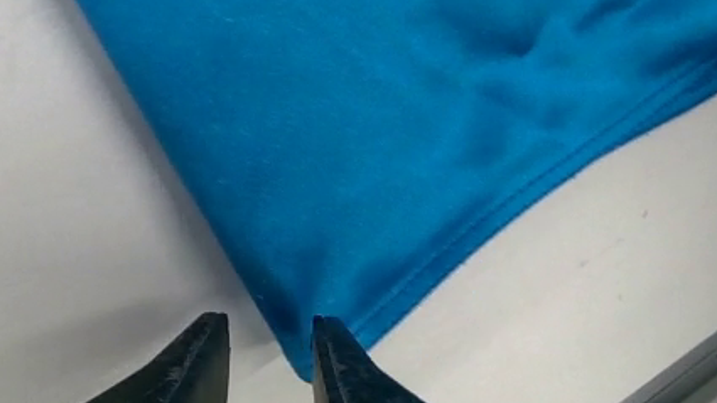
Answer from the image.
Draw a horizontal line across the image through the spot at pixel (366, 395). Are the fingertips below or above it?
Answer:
Above.
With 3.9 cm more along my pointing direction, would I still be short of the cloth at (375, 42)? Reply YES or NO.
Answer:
YES.
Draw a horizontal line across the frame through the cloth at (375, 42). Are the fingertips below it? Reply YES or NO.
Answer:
YES.
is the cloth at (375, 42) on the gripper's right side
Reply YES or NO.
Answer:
YES.
